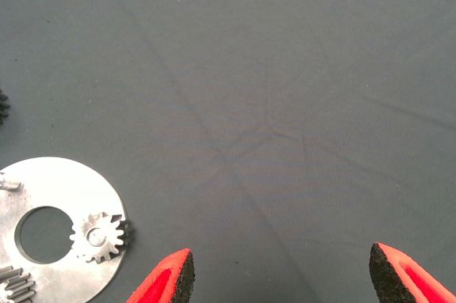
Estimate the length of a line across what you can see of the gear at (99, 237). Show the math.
Physical size ≈ 4.3 cm
Edges: (72, 246), (123, 230)
Size in pixels = √((123 - 72)² + (246 - 230)²) = 53 px
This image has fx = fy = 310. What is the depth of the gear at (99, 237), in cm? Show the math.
Distance from the camera = focal length × physical size / size in pixels = 310 × 4.3 / 53 = 25.2 cm
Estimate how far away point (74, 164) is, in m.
0.273
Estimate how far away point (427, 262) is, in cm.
31.0
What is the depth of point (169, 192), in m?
0.287
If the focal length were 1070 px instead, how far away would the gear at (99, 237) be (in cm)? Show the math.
Distance from the camera = focal length × physical size / size in pixels = 1070 × 4.3 / 53 = 86.8 cm
